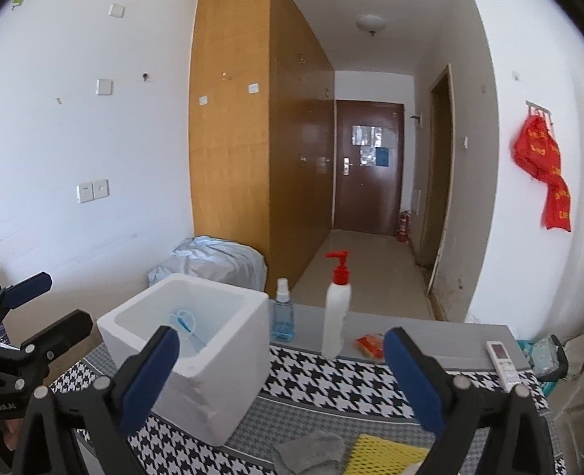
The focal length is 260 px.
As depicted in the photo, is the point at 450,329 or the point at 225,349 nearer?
the point at 225,349

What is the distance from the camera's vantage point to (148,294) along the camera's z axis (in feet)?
1.055

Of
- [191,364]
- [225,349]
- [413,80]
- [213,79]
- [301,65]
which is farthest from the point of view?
[413,80]

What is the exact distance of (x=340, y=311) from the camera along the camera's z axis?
0.392m

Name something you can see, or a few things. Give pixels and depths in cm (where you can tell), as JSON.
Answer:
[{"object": "mask", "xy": [189, 327], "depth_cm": 35.8}, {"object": "grey cloth", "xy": [309, 467], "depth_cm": 21.5}, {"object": "white remote", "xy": [504, 360]}, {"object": "small blue spray bottle", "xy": [282, 314], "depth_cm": 46.2}, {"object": "yellow sponge", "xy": [384, 459], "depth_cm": 21.1}, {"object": "white pump bottle", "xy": [336, 306], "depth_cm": 39.1}]

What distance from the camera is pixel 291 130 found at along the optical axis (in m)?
1.727

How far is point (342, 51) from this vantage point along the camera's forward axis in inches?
99.69

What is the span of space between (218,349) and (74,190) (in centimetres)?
111.5

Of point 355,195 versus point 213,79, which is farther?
point 355,195

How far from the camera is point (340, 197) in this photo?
380.8 cm

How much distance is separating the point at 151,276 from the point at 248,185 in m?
0.780

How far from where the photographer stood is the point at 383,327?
1.669 ft

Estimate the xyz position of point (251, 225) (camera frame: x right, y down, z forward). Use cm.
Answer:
(-25.4, -7.4, 156.7)

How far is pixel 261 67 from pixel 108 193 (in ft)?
3.589

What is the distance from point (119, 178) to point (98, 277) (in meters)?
0.513

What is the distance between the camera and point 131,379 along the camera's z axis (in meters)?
0.061

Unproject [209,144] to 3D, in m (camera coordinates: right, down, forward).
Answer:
(-0.516, -0.603, 1.485)

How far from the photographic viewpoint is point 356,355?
0.430m
